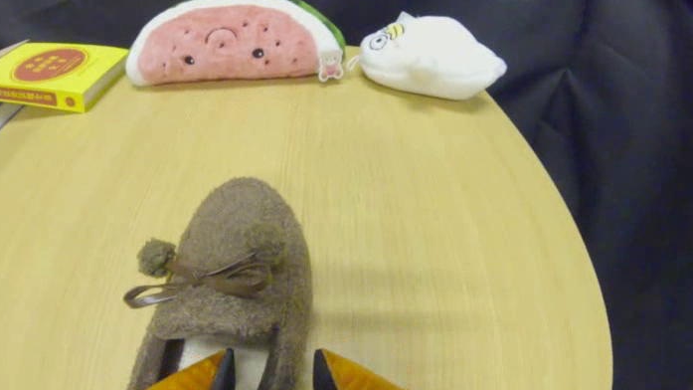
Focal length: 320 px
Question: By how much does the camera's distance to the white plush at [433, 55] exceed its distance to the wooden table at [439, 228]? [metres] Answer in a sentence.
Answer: Along the viewing axis, the white plush at [433, 55] lies beyond the wooden table at [439, 228] by 0.073 m.

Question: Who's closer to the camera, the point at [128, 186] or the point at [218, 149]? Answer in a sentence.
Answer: Of the point at [128, 186] and the point at [218, 149], the lower depth value goes to the point at [128, 186].

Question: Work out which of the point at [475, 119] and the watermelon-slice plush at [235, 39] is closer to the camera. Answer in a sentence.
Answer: Measured from the camera, the closer of the point at [475, 119] and the watermelon-slice plush at [235, 39] is the watermelon-slice plush at [235, 39].

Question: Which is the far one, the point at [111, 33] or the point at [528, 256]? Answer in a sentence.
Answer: Of the point at [111, 33] and the point at [528, 256], the camera is farther from the point at [111, 33].

